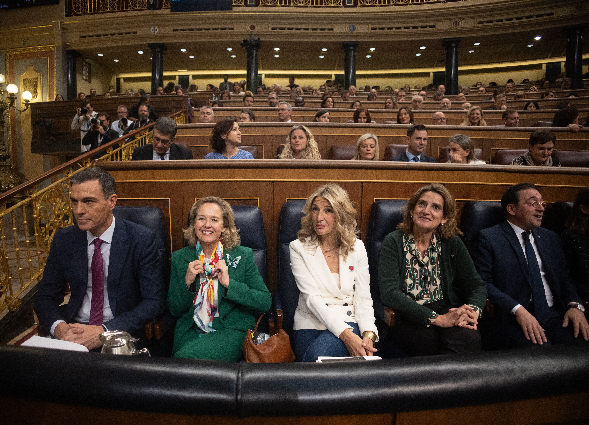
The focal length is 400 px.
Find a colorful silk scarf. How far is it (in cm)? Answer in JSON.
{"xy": [207, 290], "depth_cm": 188.8}
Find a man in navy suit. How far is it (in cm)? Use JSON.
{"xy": [100, 268], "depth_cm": 187.0}
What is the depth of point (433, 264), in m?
2.056
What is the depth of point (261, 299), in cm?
192.3
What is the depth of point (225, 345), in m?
1.816
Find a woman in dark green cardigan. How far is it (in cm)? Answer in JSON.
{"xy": [431, 278], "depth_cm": 204.4}
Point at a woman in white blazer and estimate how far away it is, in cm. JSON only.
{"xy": [332, 280], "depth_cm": 198.0}
